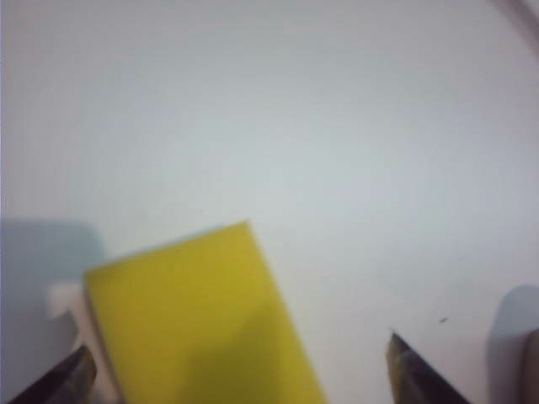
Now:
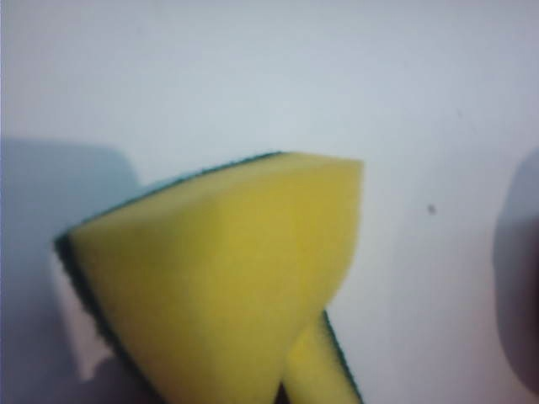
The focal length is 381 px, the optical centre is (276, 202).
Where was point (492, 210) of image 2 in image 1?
[484, 326]
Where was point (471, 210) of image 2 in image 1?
[469, 325]
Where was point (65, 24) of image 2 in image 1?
[248, 200]
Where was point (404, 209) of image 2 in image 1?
[424, 319]
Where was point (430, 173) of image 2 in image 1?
[442, 297]
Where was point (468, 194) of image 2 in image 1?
[468, 313]
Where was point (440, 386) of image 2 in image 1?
out of view
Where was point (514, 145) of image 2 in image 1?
[500, 283]
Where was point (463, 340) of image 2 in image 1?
out of view
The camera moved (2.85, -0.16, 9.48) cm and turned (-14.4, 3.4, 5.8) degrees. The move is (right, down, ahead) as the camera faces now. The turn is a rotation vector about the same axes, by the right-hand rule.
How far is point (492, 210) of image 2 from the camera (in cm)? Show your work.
Same point in image 1: (484, 326)
Lens distortion: small
With the camera's turn undone = (484, 326) rotated by (14.4, -3.4, -5.8) degrees = (454, 205)
Shift in x = 454 - 492 = -38 px
Pixels from centre = 454 - 276 = 178 px
Depth = (focal length * move right - pixels from centre * move ahead) / shift = (381 * 2.85 - 178 * 9.48) / (-38) = (1085.85 - 1687.44) / (-38) = -601.59 / (-38) = 15.8 cm
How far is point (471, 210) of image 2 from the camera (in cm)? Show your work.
Same point in image 1: (469, 325)
Lens distortion: small
With the camera's turn undone = (469, 325) rotated by (14.4, -3.4, -5.8) degrees = (440, 206)
Shift in x = 440 - 471 = -31 px
Pixels from centre = 440 - 276 = 164 px
Depth = (focal length * move right - pixels from centre * move ahead) / shift = (381 * 2.85 - 164 * 9.48) / (-31) = (1085.85 - 1554.72) / (-31) = -468.87 / (-31) = 15.1 cm
